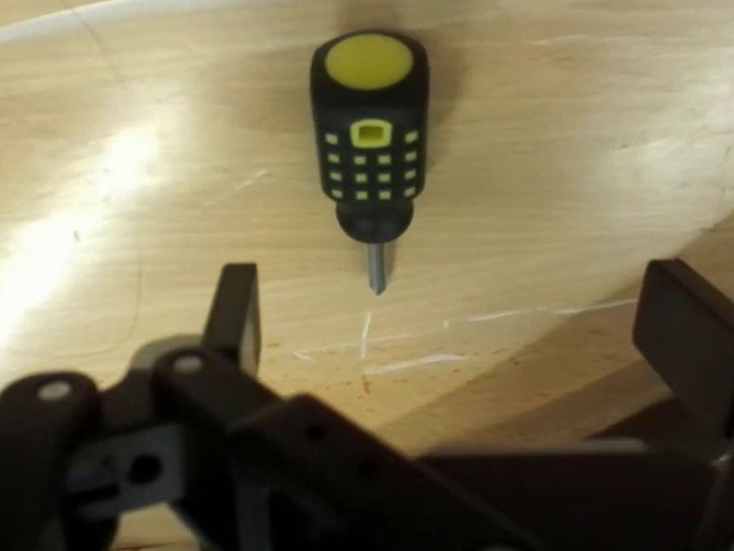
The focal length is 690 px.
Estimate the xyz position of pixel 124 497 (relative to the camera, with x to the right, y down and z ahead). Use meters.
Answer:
(-0.037, 0.034, 0.105)

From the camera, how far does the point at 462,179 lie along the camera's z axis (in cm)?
22.0

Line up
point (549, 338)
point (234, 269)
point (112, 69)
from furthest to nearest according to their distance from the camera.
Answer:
point (549, 338) → point (112, 69) → point (234, 269)

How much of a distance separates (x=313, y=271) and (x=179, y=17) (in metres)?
0.098

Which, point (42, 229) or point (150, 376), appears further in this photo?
point (42, 229)

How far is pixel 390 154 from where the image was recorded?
0.174 metres

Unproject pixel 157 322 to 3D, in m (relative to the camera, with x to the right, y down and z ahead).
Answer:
(-0.083, 0.019, 0.269)

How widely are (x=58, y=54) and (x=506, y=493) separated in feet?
0.573

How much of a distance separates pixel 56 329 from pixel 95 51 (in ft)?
0.418

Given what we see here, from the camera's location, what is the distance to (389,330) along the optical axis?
0.269m

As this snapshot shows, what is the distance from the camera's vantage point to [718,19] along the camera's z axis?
18.4 centimetres

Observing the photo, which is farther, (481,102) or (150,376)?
(481,102)

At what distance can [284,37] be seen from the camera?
0.189m

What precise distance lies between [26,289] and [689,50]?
23.7 cm

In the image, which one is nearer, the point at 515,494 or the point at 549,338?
the point at 515,494

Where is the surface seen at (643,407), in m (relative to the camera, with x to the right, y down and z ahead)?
(0.117, 0.056, 0.298)

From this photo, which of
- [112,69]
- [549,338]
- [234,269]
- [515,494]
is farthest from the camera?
[549,338]

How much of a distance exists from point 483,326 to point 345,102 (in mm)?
129

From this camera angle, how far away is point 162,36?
0.189 meters

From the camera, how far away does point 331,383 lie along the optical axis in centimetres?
29.1

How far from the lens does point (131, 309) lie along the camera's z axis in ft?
0.866

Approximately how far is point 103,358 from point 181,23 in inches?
6.08

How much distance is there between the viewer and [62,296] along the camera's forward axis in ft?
0.854
